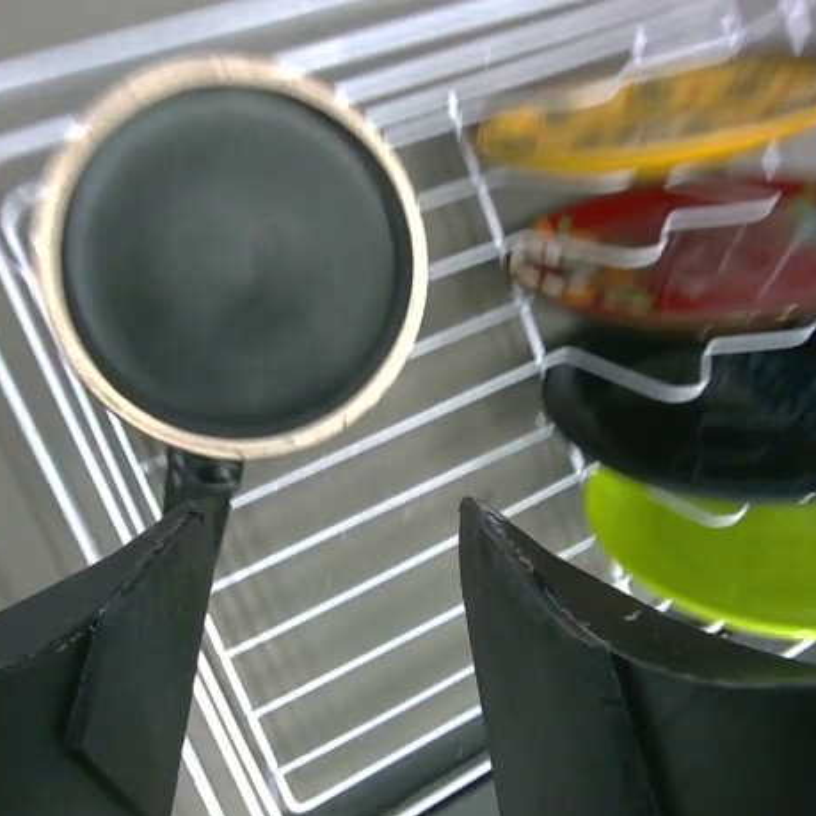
1. After a quarter turn to the left, which edge would the yellow plate at 649,125 be closer to, the bottom or top?
top
2. To grab the yellow plate at 649,125, should the gripper move toward the left or right side of the image?
right
3. Does dragging the red plate at 808,256 rightward take it away from the middle of the image?
yes
